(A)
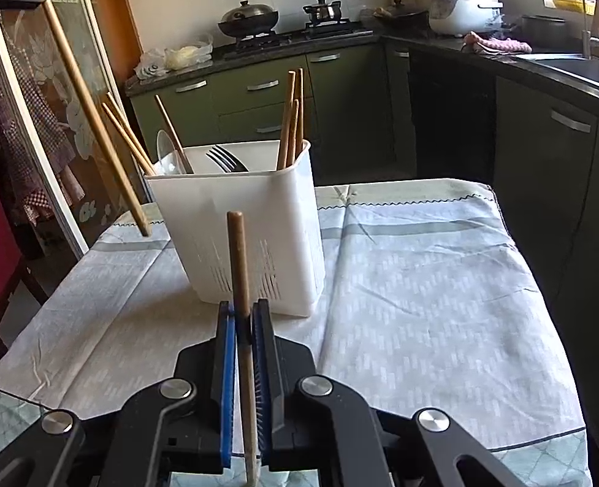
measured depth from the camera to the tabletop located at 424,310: 0.35 m
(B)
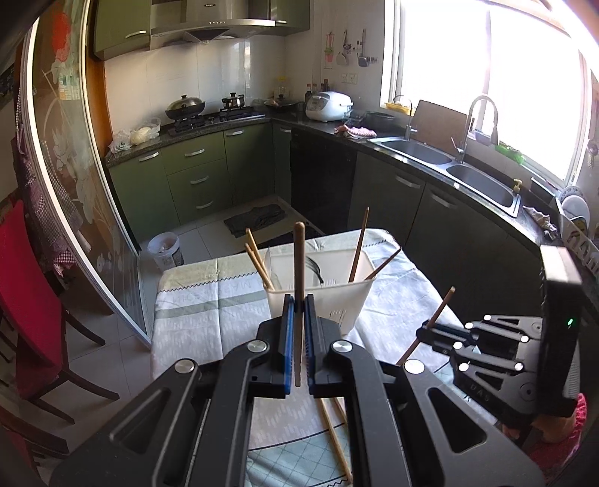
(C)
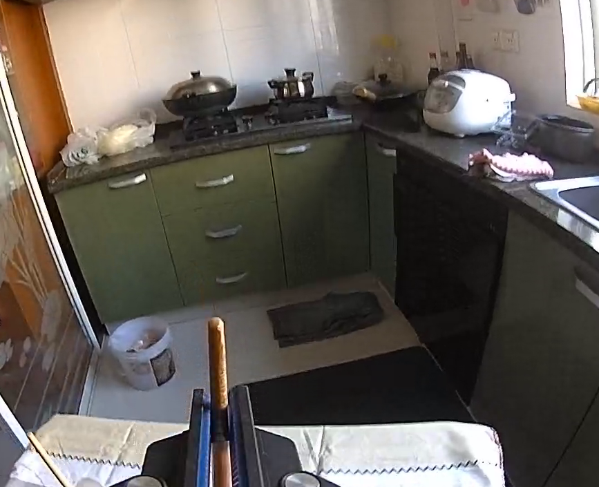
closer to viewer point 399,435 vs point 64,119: Point 399,435
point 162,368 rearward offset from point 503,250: 0.55 m
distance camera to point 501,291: 1.00 m
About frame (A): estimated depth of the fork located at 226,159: 0.34 m
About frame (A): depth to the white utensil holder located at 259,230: 0.31 m
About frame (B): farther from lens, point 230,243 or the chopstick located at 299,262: Point 230,243
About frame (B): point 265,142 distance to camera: 1.69 m
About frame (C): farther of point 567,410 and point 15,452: Point 15,452
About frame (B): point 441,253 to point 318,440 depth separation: 0.62 m
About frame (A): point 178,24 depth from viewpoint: 1.88 m
